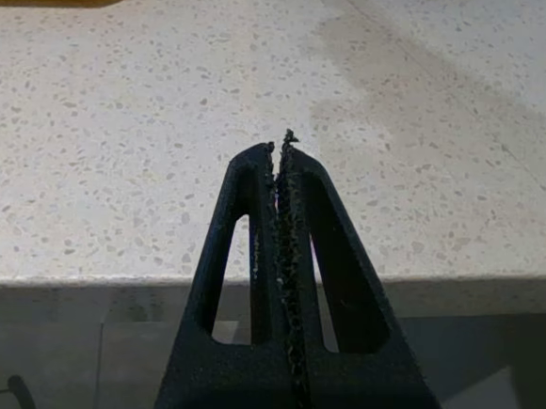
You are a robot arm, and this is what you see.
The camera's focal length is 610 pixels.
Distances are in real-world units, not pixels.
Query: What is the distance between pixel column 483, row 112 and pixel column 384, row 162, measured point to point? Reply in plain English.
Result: It's about 6.5 centimeters.
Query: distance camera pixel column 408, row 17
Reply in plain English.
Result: It's 34.5 centimeters away.
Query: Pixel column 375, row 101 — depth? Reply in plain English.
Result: Estimated at 30.3 centimeters.
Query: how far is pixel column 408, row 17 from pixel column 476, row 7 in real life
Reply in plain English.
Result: I'd say 4.5 centimeters.
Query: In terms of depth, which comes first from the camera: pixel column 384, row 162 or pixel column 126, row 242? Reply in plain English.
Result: Pixel column 126, row 242 is in front.
